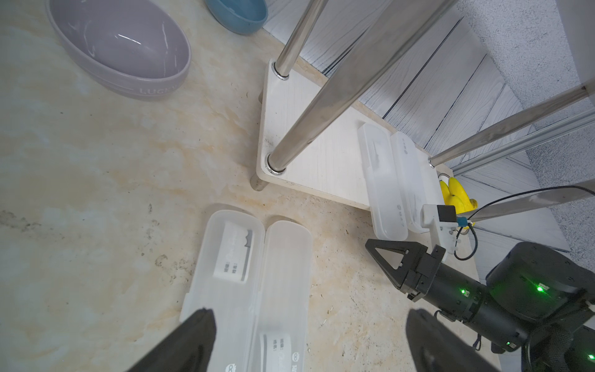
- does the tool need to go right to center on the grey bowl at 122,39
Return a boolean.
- False
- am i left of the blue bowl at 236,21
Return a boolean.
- False
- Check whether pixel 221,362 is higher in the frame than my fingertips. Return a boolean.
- False.
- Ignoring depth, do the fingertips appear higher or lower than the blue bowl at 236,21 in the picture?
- Lower.
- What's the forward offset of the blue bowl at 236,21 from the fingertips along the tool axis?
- 379 mm.
